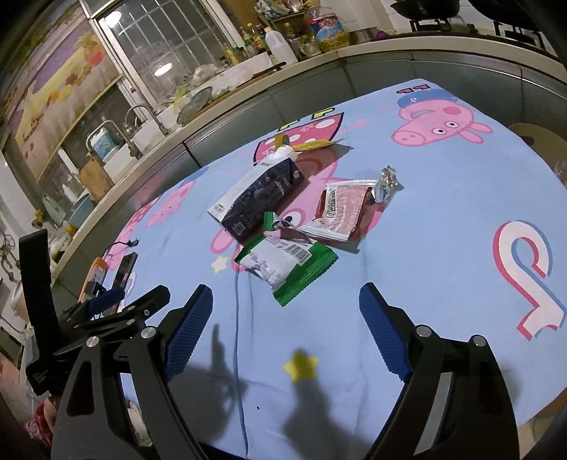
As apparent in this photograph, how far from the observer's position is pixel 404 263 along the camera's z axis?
0.511 feet

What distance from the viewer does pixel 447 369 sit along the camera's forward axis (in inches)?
2.08

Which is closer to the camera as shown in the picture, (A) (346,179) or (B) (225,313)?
(B) (225,313)

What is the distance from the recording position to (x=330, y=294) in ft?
0.565

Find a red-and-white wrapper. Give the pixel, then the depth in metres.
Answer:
(340, 211), 0.209 metres

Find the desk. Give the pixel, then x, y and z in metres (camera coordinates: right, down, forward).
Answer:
(408, 269), at (0.096, 0.030, 0.151)

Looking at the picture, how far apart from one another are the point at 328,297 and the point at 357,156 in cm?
19.2

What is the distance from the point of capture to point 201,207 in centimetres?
38.9

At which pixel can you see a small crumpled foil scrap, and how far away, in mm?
(388, 184), 197 mm

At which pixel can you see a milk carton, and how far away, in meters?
[255, 196], 0.245 meters

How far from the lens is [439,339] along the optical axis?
0.060m

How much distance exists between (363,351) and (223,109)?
2.725 ft

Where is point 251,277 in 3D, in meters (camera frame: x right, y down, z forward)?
(-0.036, 0.048, 0.223)

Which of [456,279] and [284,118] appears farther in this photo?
[284,118]

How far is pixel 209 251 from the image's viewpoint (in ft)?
0.936

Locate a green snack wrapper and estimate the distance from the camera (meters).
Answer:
[287, 264], 0.187 meters

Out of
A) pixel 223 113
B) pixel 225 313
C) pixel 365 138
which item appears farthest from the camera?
pixel 223 113

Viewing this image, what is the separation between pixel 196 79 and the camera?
3.200 ft

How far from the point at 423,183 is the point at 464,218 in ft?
0.198

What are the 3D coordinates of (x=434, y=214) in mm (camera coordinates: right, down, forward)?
(135, -16, 165)

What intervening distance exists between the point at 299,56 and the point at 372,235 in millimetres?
1157

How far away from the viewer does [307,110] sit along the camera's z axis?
31.68 inches
